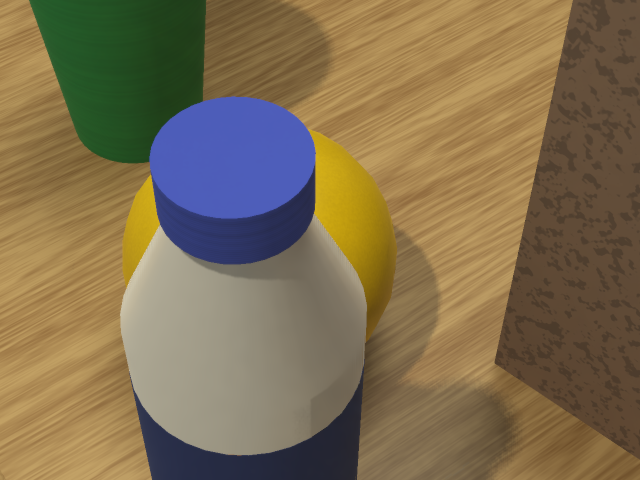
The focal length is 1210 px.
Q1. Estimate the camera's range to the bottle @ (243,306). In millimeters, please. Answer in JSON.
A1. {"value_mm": 227}

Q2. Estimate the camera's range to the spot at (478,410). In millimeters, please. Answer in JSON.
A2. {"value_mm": 367}

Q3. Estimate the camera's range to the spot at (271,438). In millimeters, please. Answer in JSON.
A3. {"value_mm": 247}

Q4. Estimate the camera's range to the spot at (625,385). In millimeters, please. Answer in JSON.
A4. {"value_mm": 339}

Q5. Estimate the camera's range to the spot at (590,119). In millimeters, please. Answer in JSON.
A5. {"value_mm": 284}

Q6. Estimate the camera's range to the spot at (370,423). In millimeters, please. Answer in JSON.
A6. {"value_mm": 364}

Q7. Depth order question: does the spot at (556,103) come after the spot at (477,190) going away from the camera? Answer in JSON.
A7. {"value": false}

